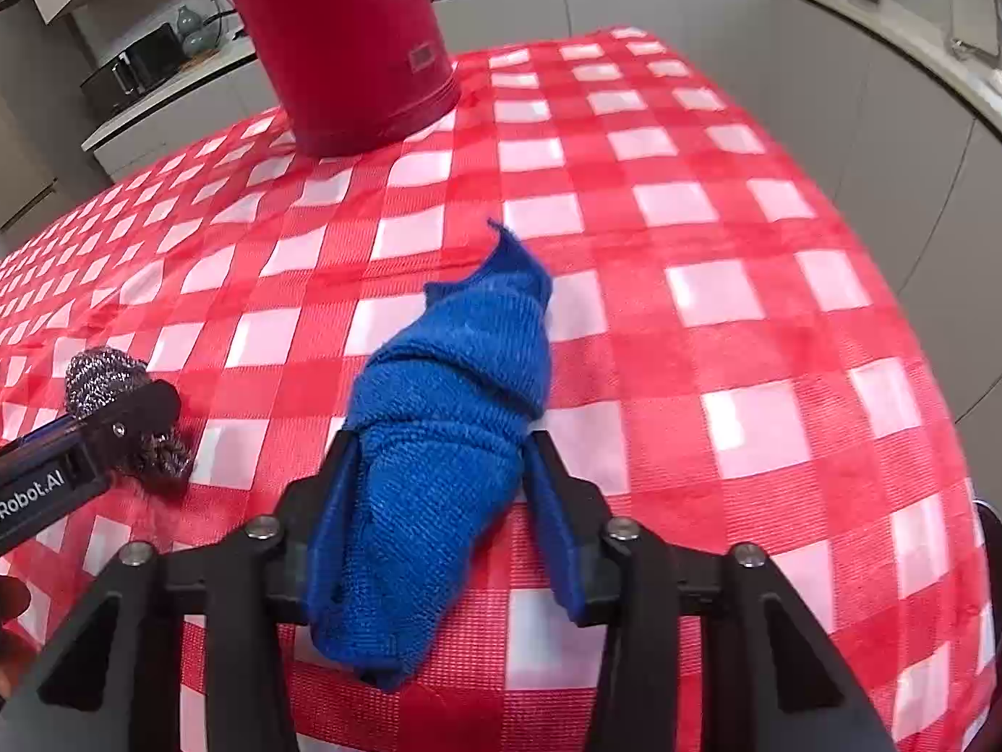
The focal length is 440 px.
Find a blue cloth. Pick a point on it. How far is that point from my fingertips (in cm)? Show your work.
Where the fingertips would meet: at (441, 449), depth ~ 12.9 cm
Blue cloth: at (444, 402), depth ~ 11.3 cm
Forward = object depth - fingertip depth = 11.3 - 12.9 = -1.6 cm
Right of the fingertips ~ 0.0 cm
Down from the fingertips ~ -1.7 cm
Distance = sqrt(forward**2 + right**2 + down**2) = sqrt((-1.6)**2 + 0.0**2 + (-1.7)**2) = 2.3 cm
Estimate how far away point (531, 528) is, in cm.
11.5
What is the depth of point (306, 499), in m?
0.087
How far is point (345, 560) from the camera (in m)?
0.092
